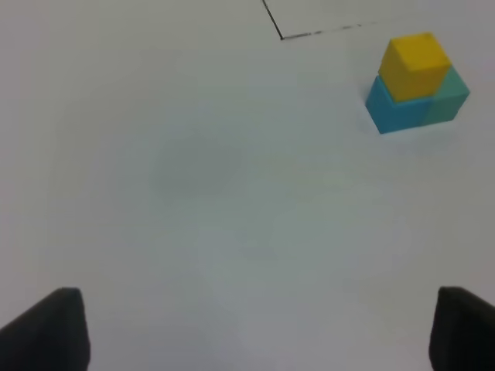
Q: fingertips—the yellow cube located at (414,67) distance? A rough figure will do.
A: 34 cm
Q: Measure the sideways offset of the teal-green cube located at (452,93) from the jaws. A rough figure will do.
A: 19 cm to the right
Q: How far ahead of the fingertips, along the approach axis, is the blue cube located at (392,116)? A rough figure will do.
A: 33 cm
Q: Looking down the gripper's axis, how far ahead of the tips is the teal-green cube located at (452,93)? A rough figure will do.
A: 34 cm
